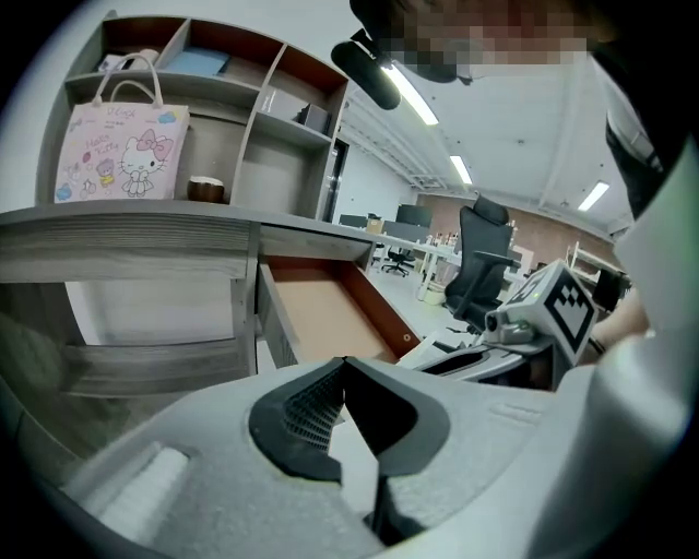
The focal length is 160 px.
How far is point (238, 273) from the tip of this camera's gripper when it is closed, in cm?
17.2

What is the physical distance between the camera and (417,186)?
4.16 metres

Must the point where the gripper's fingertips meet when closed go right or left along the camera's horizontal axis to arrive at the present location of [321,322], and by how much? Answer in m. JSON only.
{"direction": "left", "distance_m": 0.050}

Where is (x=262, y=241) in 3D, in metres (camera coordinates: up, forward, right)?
(0.048, 0.198, -0.111)

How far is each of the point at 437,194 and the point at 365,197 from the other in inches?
90.39

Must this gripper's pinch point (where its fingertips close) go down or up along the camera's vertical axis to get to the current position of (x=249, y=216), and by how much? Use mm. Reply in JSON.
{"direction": "up", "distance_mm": 111}

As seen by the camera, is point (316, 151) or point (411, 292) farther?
point (411, 292)

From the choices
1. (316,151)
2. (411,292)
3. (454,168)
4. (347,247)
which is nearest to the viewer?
(347,247)

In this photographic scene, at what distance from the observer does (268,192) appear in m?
0.49

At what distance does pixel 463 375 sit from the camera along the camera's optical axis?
9.5 cm

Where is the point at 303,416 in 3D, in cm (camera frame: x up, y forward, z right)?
(-6.7, 6.4, -2.2)

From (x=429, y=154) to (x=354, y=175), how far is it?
1.72m

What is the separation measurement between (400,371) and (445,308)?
242.1 centimetres

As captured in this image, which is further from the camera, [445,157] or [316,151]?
[445,157]

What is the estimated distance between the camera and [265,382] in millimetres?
72

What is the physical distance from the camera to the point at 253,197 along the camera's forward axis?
46.3cm

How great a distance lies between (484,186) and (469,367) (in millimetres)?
5199

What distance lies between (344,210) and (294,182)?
311.3cm

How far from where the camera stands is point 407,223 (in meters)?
2.35

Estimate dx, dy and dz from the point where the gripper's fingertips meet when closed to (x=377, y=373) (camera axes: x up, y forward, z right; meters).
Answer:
(0.001, -0.028, 0.008)

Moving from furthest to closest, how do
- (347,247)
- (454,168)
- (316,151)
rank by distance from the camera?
(454,168), (316,151), (347,247)

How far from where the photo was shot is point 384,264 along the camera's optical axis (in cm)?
364.4

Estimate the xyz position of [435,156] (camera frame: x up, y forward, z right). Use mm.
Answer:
(2634, 2827, 1884)

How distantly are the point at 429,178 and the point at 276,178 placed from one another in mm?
4709

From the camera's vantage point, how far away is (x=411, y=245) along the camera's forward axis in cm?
214.4

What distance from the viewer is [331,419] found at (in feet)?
0.28

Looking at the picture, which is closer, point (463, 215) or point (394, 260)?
point (463, 215)
